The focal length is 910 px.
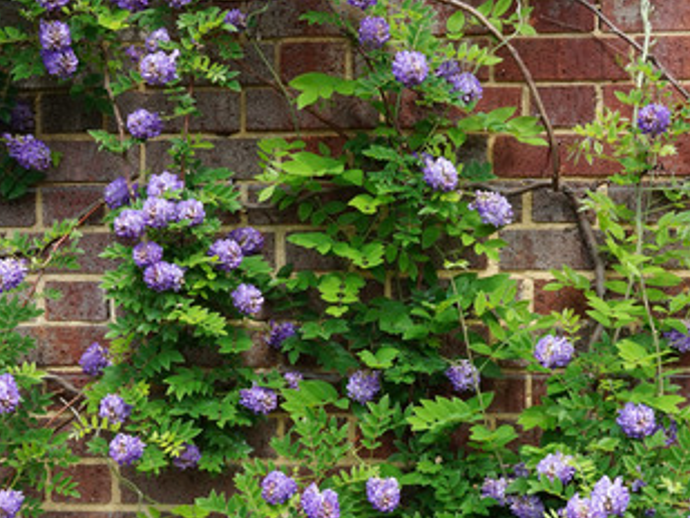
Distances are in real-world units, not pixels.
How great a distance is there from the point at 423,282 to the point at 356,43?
1.78ft

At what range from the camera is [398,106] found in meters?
2.01

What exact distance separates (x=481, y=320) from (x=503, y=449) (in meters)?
0.28

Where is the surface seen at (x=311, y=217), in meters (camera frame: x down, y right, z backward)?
(-0.09, -0.07, -2.01)

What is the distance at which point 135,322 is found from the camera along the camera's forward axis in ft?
6.43

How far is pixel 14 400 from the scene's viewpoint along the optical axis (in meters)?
1.87

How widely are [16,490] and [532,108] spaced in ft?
4.66

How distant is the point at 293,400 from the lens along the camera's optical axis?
1.94 metres

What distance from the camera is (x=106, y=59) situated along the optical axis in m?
2.04

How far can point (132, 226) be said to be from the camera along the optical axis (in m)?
1.88

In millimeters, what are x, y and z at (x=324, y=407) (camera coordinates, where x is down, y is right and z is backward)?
(337, -46, -2071)

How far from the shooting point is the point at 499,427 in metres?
1.91

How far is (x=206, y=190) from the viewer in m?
1.95

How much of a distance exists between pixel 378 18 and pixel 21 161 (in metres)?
0.86

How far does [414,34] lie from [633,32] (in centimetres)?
52

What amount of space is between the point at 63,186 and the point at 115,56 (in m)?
0.32

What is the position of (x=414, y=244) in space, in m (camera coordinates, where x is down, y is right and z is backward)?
(-0.03, 0.15, -2.01)

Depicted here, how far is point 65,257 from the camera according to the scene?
2015mm
